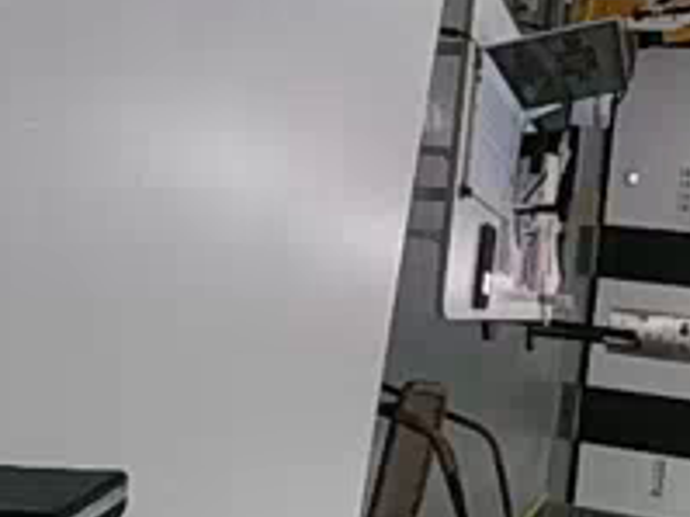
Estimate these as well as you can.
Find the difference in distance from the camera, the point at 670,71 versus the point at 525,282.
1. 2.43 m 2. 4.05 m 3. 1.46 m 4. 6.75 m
4
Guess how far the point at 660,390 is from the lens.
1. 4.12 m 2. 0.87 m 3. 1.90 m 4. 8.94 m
4
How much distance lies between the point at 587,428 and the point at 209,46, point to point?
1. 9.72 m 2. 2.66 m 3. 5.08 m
1
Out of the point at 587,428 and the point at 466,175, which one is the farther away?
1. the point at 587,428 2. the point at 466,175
1
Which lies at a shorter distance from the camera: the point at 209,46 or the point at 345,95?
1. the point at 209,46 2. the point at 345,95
1
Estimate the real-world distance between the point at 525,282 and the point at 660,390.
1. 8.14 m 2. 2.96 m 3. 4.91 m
1
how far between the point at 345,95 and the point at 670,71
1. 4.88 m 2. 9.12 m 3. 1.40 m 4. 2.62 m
2
